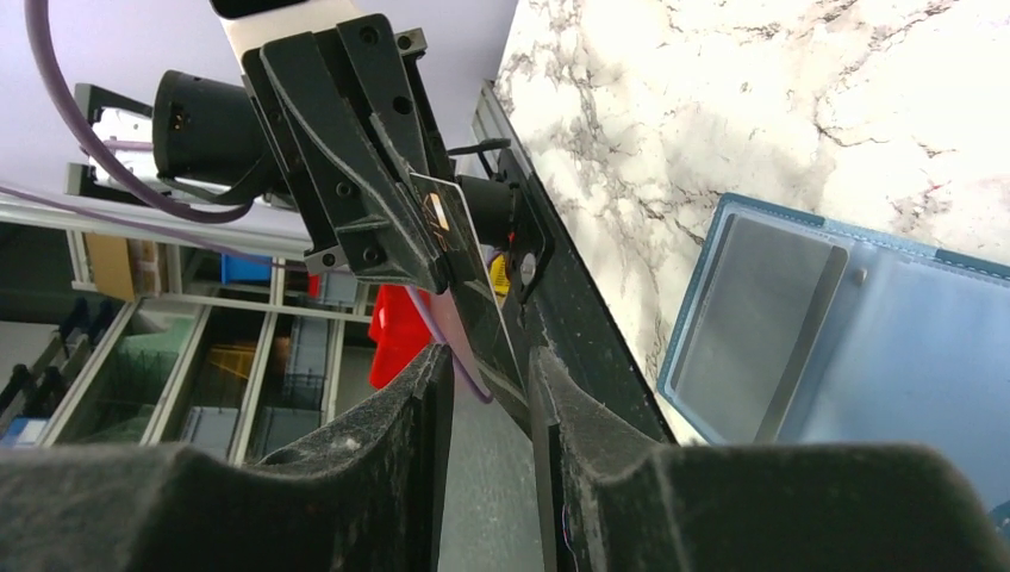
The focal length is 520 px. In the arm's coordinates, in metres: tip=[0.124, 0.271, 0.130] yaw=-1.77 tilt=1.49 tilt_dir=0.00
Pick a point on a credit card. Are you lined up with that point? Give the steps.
Credit card: pixel (468, 268)
Spot straight below the gripper: (781, 391)
Error right in the picture ~ -0.009 m
Error up in the picture ~ 0.033 m
Picture right, in the arm's axes = (cos(yaw), sin(yaw)) = (cos(-1.77), sin(-1.77)) = (-0.198, -0.980)
Picture up, in the arm's axes = (-sin(yaw), cos(yaw)) = (0.980, -0.198)
Move = error right * picture right + error up * picture up = -0.009 * (-0.198, -0.980) + 0.033 * (0.980, -0.198) = (0.034, 0.002) m
Goal = tip + move = (0.124, 0.271) + (0.034, 0.002) = (0.158, 0.273) m
Length of the move = sqrt(0.034**2 + 0.002**2) = 0.034 m
Lined up (within 0.02 m)? 0.034 >= 0.02, so no
